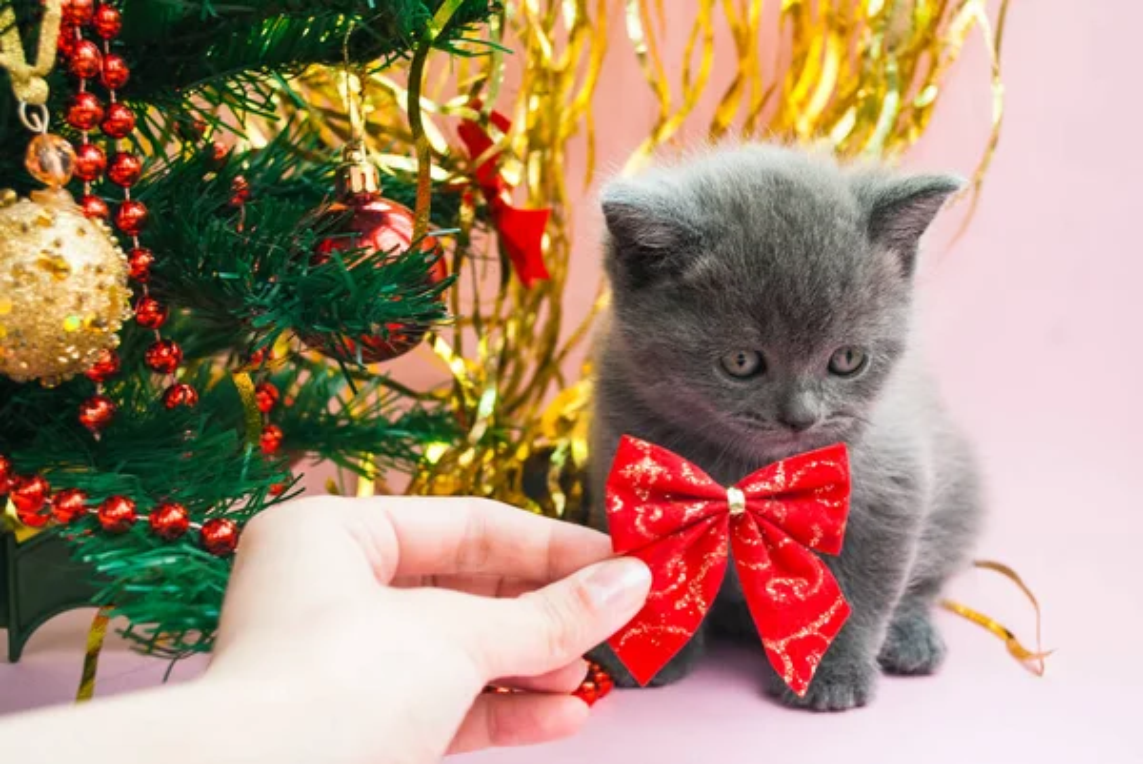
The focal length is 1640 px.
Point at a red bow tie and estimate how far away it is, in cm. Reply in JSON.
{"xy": [757, 540], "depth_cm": 56.3}
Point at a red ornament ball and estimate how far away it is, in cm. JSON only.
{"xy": [374, 250], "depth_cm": 61.0}
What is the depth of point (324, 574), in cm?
48.9
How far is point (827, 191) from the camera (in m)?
0.623
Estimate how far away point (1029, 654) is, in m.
0.703
